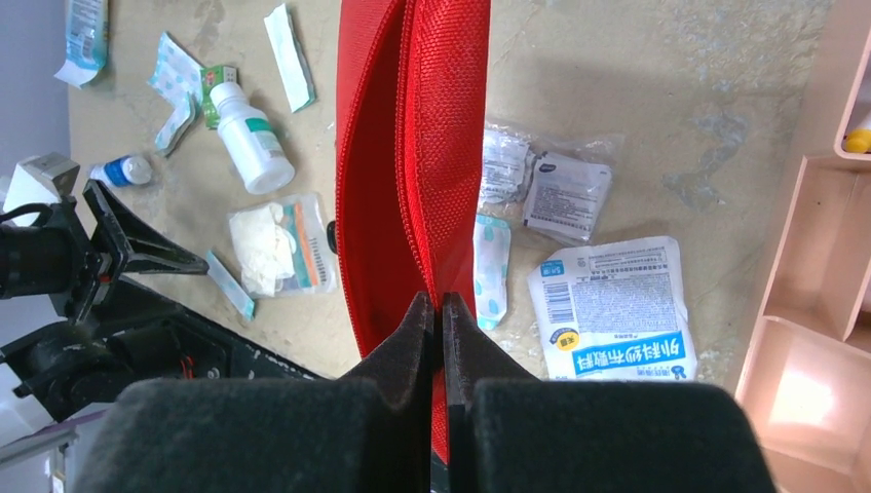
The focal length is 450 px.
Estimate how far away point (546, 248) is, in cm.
31.5
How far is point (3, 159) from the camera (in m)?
0.58
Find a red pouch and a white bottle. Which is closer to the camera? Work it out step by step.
Red pouch: at (412, 41), depth ~ 11.3 cm
White bottle: at (267, 172), depth ~ 38.5 cm
Depths: 11.3 < 38.5
Closer to the camera: red pouch
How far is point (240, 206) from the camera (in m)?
0.46
